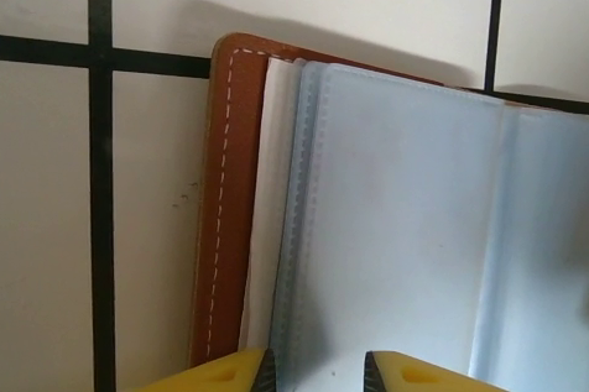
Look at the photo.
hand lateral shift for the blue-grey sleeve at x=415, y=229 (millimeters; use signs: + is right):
21
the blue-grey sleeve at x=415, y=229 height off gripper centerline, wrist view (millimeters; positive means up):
18
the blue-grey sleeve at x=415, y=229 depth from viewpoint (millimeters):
107
